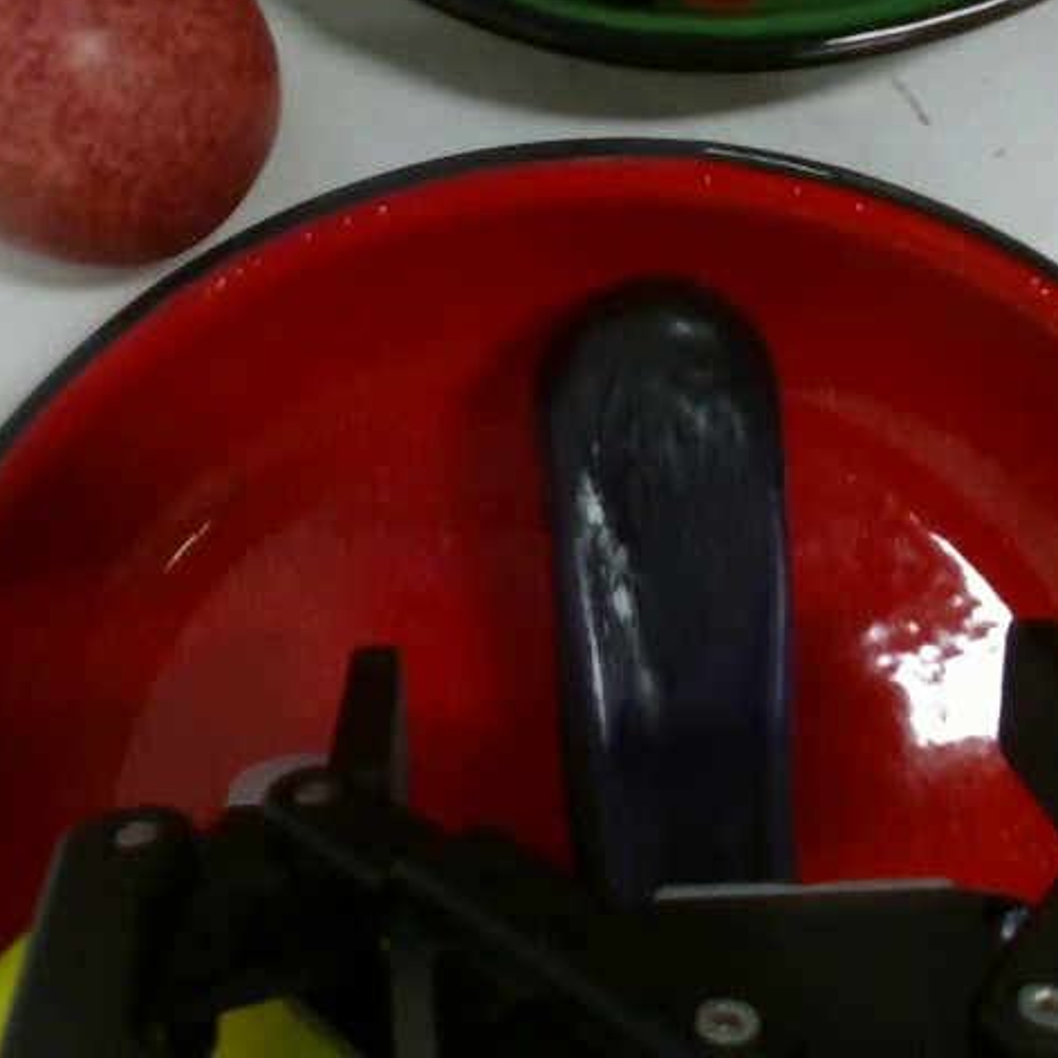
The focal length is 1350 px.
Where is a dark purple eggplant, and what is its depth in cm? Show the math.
Position in the image: (669, 588)
Endpoints: (557, 597), (787, 580)
Span in the image = √((787 - 557)² + (597 - 580)²) = 231 px
Physical span ≈ 3.4 cm
Depth = focal length · physical span / span in the image = 1350 · 3.4 / 231 = 19.9 cm
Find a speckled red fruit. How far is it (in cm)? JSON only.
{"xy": [54, 104], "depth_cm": 18.6}
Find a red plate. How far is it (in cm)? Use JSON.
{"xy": [211, 543], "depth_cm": 23.1}
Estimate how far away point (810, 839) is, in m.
0.23
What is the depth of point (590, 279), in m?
0.22
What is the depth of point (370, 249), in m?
0.21
